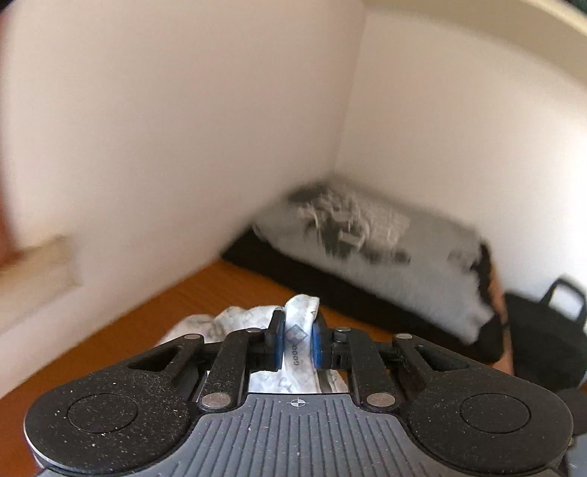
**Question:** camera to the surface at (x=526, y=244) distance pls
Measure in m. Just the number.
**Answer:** 0.443

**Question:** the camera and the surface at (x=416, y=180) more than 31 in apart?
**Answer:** no

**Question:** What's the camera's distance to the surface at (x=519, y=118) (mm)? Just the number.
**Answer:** 372

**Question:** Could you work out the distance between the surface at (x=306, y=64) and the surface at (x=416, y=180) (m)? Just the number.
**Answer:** 0.337

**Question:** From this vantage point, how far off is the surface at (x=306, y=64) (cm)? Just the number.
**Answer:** 34.3

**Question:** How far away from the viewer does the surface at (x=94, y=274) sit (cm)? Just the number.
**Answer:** 20.0

